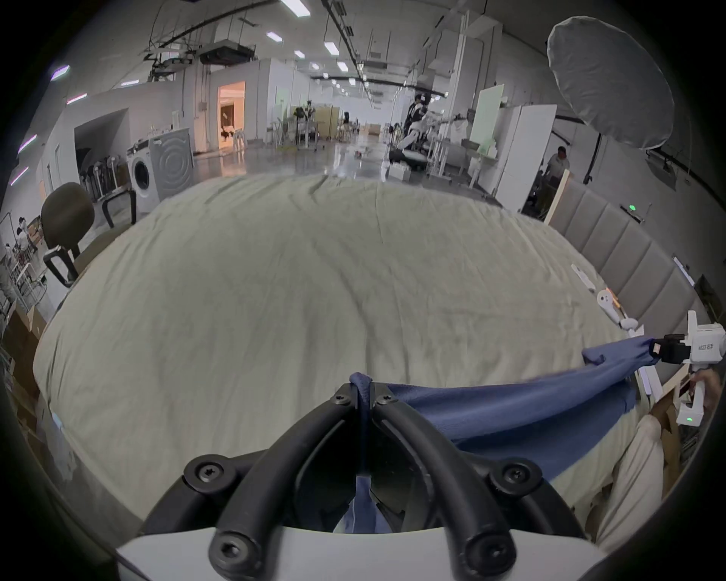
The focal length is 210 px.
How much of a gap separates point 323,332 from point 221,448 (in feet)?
0.619

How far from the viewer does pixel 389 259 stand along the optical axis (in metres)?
0.421

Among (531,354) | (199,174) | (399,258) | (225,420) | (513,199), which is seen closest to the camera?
(225,420)

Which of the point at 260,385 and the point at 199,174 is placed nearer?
the point at 260,385

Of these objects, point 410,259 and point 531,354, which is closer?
point 531,354

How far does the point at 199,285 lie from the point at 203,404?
20.8cm

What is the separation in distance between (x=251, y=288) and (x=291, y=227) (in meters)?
0.211

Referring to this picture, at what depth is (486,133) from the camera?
2644 millimetres

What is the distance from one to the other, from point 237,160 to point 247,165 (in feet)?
2.471

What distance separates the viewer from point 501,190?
8.829 feet

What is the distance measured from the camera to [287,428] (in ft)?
0.588

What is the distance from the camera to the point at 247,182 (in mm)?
726

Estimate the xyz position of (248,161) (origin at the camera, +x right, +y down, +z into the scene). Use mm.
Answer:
(-2248, -2551, 3336)

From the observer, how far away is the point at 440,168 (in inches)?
139.83

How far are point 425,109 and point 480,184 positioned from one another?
5.708 feet

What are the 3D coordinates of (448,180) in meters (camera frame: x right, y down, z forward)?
(1.534, -2.016, 3.366)

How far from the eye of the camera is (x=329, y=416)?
0.248 feet

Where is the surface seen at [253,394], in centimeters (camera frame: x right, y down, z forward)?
(-11.9, 11.2, 19.7)

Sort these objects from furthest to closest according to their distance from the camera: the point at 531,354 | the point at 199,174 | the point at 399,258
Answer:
the point at 199,174
the point at 399,258
the point at 531,354

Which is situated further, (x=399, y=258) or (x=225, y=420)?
(x=399, y=258)

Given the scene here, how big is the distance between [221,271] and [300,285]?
15.6 cm

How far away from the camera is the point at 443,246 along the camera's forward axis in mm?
501

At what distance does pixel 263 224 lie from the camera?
465mm
